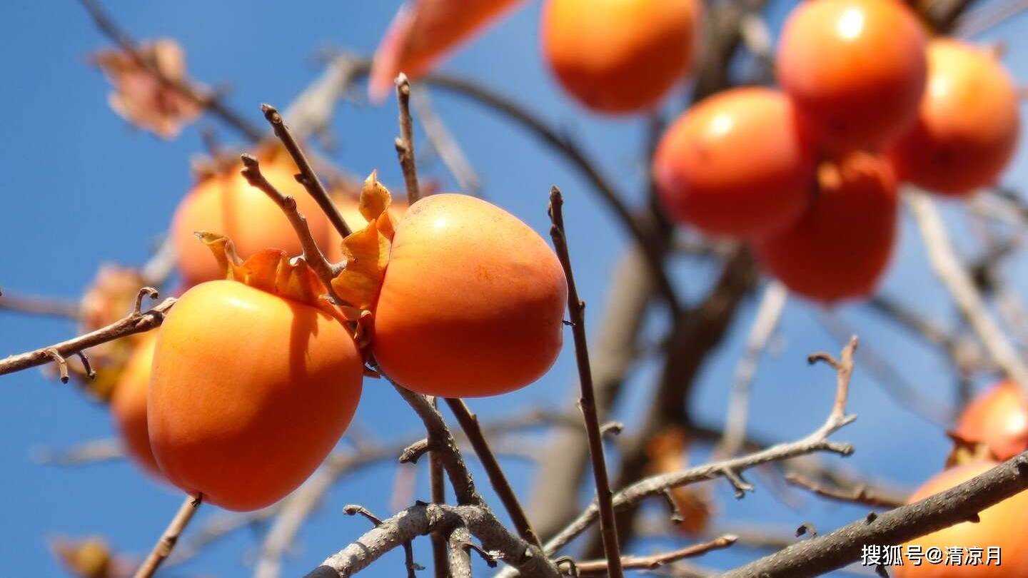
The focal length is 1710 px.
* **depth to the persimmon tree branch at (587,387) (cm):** 49
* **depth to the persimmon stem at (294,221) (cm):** 49
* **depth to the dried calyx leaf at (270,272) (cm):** 52
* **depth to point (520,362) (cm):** 50
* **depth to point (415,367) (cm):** 49
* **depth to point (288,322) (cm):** 49
